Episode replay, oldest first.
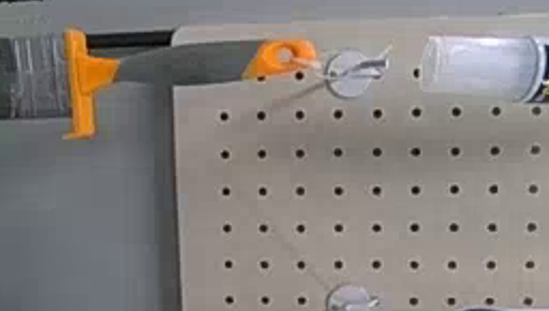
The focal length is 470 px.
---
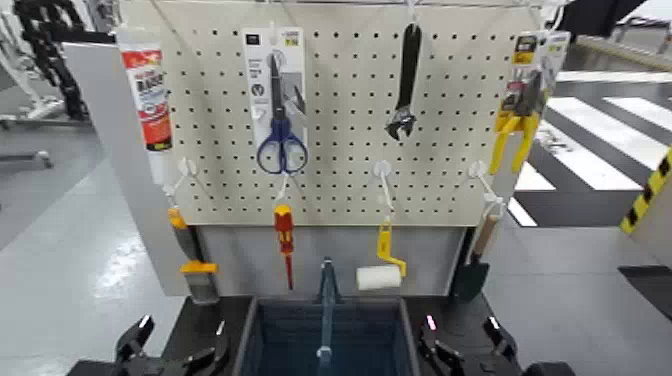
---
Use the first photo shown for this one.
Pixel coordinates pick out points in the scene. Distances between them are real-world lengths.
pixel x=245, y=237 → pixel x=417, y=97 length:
169 mm.
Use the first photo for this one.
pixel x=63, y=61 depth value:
275 mm.
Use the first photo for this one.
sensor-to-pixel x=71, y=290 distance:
405 mm.
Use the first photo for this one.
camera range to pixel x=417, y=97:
352 mm.
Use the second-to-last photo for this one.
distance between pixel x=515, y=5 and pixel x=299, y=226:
242 mm.
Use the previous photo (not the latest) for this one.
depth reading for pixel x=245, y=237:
364 mm.
